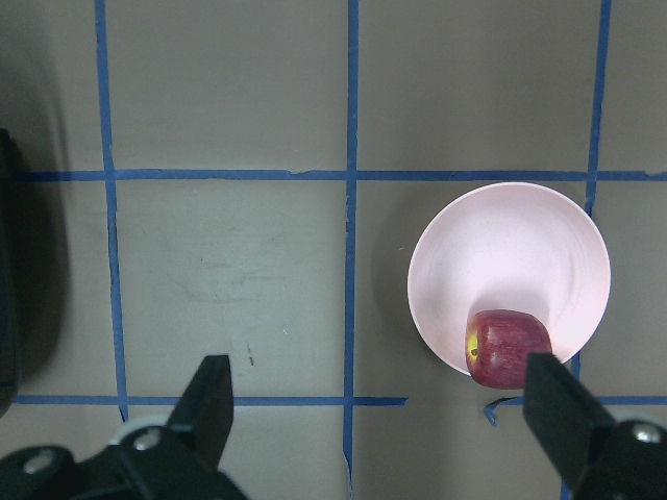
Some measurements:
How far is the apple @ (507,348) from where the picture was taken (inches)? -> 16.9 inches
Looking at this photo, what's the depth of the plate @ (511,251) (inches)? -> 19.4 inches
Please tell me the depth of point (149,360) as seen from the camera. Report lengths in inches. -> 20.0 inches
